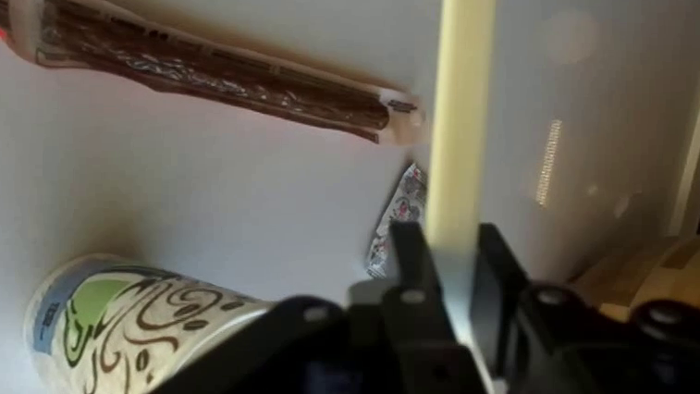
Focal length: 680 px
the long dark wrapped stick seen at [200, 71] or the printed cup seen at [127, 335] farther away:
The long dark wrapped stick
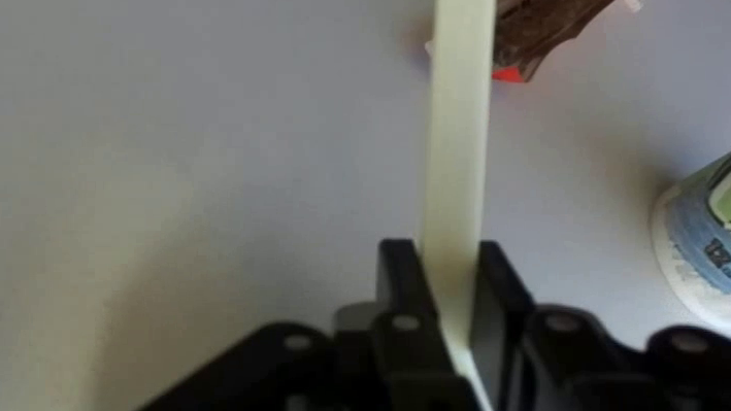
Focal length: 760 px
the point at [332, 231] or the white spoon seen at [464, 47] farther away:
The point at [332, 231]
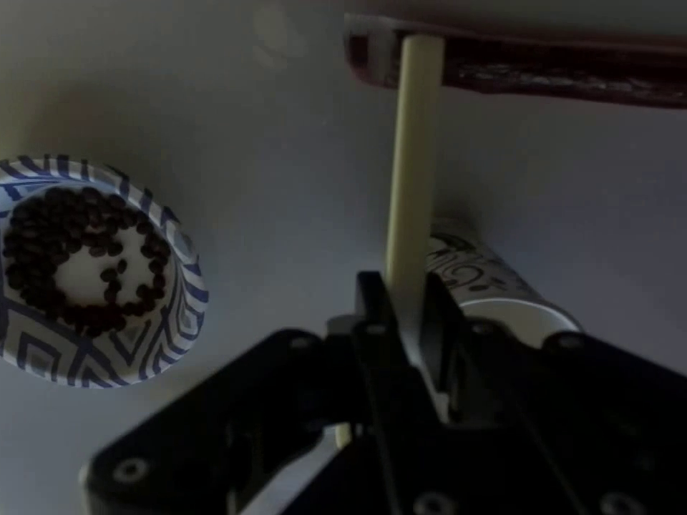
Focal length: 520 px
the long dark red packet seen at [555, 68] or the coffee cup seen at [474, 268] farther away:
The long dark red packet
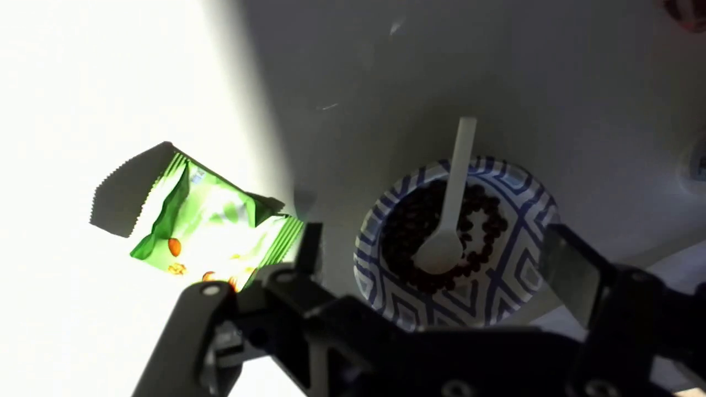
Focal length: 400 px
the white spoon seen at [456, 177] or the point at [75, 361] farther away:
The point at [75, 361]
